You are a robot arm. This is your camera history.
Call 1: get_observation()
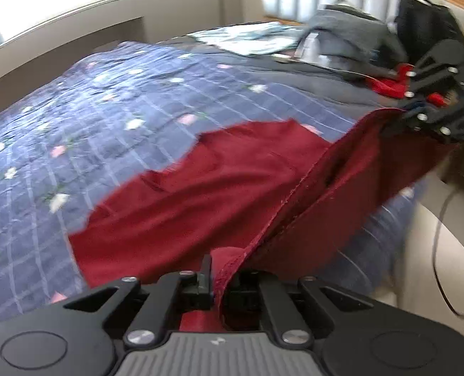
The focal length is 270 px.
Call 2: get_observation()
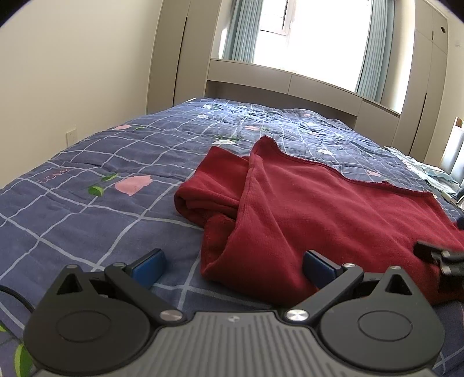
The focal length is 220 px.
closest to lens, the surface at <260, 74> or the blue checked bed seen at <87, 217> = The blue checked bed seen at <87, 217>.
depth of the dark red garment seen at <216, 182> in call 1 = 45.2 cm.
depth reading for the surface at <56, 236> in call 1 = 39.6 cm.
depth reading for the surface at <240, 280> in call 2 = 12.3 cm.
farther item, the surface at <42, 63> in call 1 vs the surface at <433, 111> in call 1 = The surface at <42, 63> in call 1.
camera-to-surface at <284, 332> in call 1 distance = 6.1 cm.
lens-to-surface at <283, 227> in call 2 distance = 17.6 cm.
